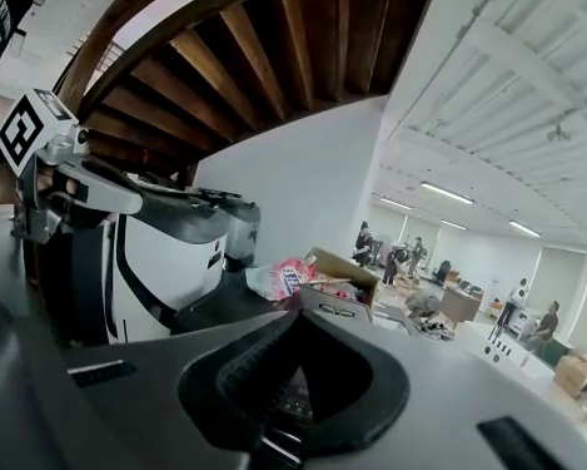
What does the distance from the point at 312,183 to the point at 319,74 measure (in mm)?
966

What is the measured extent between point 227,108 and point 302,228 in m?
1.300

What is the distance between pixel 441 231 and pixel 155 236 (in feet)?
20.370

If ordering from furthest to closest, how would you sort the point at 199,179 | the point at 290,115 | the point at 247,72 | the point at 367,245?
1. the point at 367,245
2. the point at 199,179
3. the point at 290,115
4. the point at 247,72

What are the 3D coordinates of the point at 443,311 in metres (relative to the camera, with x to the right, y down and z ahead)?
(3.426, 1.850, 3.524)

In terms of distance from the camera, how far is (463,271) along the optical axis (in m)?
4.306

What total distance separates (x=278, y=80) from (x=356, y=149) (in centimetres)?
94.6

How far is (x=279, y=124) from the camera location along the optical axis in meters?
1.667

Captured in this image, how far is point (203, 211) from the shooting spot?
0.740 meters

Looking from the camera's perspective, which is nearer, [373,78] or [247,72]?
[247,72]

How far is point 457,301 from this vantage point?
3.222m

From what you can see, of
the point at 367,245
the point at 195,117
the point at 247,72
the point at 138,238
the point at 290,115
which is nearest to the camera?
the point at 138,238

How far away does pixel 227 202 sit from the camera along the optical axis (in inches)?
52.04

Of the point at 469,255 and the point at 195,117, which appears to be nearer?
the point at 195,117

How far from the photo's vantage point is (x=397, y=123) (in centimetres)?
166.9

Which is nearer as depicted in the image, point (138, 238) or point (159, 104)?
point (138, 238)

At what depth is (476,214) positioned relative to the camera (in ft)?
11.817

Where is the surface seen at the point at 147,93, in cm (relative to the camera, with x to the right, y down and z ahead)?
(-102.5, -93.6, 90.4)

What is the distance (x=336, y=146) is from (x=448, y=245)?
5108 mm

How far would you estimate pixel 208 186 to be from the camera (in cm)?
190.9

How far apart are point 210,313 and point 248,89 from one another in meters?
1.509

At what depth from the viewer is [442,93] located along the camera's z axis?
46.28 inches

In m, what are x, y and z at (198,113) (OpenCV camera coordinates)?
(-0.736, -0.903, 1.184)
